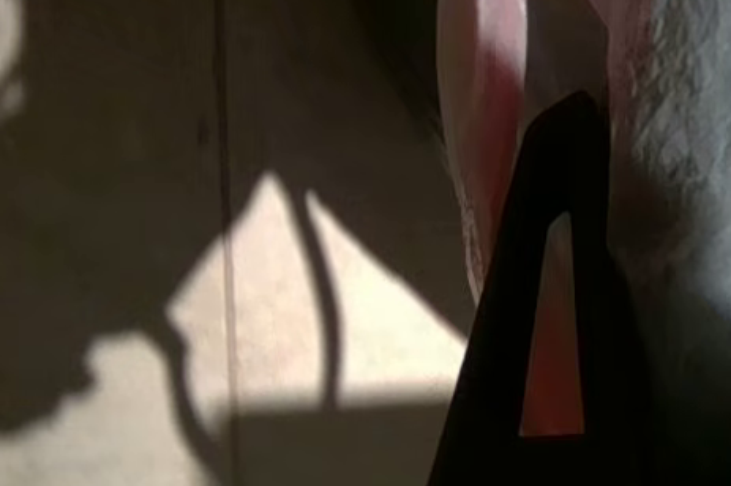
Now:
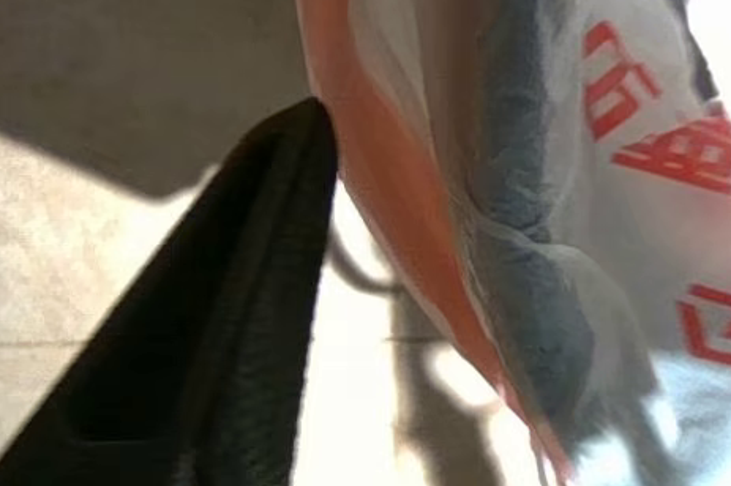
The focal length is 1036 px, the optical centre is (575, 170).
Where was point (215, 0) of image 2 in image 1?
[31, 256]
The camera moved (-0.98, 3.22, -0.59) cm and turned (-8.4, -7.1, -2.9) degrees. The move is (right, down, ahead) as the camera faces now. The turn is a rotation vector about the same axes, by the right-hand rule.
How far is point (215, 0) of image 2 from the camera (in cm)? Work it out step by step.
Same point in image 1: (31, 256)
Lens distortion: small
Without the rotation = (31, 256) rotated by (8.4, 7.1, 2.9) degrees = (186, 80)
Disparity in y = 80 - 0 = 80 px
Pixels from centre = 80 - 170 = -90 px
Depth = (focal length * move down - pixels from centre * move ahead) / disparity = (1036 * 3.22 - (-90) * (-0.59)) / 80 = (3335.92 - 53.1) / 80 = 3282.82 / 80 = 41.0 cm
